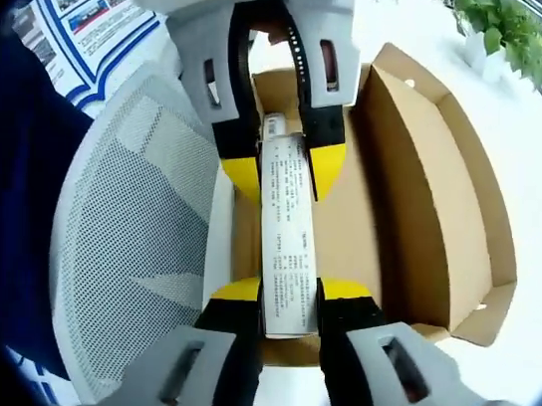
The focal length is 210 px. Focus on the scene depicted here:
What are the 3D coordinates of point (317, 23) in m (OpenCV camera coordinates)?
(0.019, -0.080, 0.067)

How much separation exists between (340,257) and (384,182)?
0.099 m

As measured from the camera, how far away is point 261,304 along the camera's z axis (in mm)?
96

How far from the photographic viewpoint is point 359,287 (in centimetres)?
8.9

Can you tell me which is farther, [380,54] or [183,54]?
[380,54]

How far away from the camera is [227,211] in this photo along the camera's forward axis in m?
0.261

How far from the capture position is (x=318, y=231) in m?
0.223

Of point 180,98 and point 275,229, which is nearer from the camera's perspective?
point 275,229

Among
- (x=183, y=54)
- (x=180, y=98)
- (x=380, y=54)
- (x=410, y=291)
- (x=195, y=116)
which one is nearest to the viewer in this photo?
(x=183, y=54)

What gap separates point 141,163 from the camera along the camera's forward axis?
0.740 ft

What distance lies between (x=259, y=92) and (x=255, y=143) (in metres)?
0.171

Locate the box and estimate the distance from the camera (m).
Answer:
[438,200], 0.128 m

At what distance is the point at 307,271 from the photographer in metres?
0.106

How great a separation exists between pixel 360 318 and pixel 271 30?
15.9cm

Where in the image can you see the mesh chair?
[139, 220]

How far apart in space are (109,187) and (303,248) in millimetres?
223

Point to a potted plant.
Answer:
(498, 21)

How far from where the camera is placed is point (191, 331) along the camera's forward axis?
5.9cm

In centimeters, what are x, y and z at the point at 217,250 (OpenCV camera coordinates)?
(-6.5, 5.7, 24.4)

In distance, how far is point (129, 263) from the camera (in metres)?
0.194
